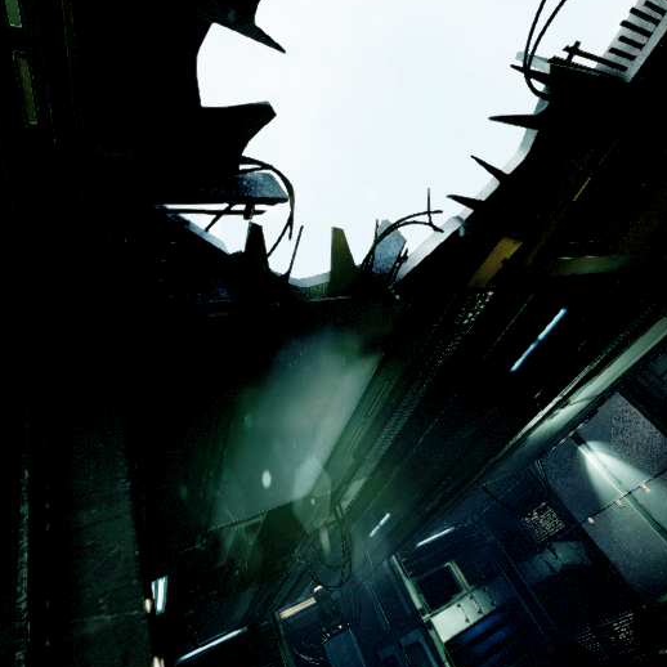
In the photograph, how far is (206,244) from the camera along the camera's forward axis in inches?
93.3

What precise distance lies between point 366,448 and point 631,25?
451cm

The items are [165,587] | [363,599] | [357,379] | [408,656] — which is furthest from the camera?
[363,599]

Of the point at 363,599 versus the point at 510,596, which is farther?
the point at 363,599

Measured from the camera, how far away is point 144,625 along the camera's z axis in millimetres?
1253

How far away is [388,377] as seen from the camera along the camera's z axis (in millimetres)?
4066

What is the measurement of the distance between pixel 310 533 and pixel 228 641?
5451 mm

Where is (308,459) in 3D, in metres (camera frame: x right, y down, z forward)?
(-0.29, 1.41, 4.75)

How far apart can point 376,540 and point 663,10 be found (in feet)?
41.2

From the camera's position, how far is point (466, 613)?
12096 mm

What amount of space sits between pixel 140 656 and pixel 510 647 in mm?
14242

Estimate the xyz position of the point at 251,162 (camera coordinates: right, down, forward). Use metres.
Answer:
(-0.40, -0.84, 1.97)

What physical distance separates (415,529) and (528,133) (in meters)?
10.7

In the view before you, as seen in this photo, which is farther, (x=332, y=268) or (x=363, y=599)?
(x=363, y=599)

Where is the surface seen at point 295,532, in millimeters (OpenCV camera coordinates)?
(-595, 3020, 6463)

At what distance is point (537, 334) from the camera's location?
630 cm

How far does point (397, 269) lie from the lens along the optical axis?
10.4 feet

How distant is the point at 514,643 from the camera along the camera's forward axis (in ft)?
39.6

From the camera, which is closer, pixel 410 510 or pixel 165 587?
pixel 165 587

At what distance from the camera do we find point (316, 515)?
630 centimetres

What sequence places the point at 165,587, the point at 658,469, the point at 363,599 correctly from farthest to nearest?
the point at 363,599 > the point at 658,469 > the point at 165,587

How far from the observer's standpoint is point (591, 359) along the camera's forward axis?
681 cm

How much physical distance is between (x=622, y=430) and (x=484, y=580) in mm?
6351
